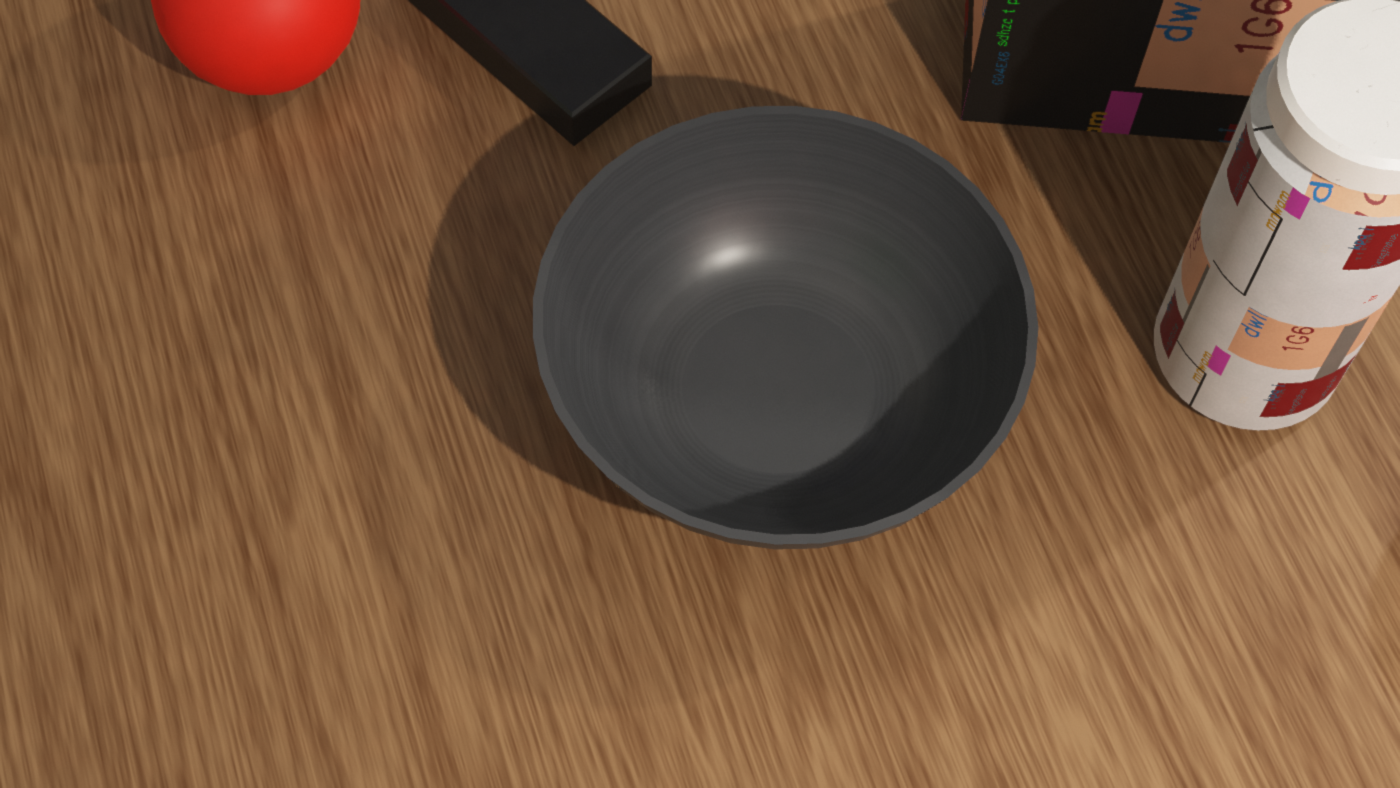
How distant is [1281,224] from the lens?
0.557 meters

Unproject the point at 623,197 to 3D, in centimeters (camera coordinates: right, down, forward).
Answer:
(-2.4, -6.1, 64.4)

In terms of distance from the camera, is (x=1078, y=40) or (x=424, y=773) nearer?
(x=424, y=773)

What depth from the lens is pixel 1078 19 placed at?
654mm

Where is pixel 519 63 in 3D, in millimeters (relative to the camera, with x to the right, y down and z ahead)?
(-60, -111, 693)

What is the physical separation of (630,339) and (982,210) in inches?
4.59

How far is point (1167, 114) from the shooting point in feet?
2.275

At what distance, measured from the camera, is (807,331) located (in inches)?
26.11

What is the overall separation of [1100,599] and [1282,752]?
0.224 feet

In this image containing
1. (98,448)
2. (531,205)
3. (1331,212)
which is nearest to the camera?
(1331,212)

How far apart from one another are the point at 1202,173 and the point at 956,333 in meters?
0.119

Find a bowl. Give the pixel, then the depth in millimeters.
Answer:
[785,326], 664 millimeters

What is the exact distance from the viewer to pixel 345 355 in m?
0.661

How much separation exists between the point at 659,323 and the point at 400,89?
13.2 cm

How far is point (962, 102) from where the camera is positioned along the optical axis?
2.319ft

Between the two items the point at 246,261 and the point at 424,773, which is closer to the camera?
the point at 424,773

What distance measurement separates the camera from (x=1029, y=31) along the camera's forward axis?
2.169 ft

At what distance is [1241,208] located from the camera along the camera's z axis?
0.569m
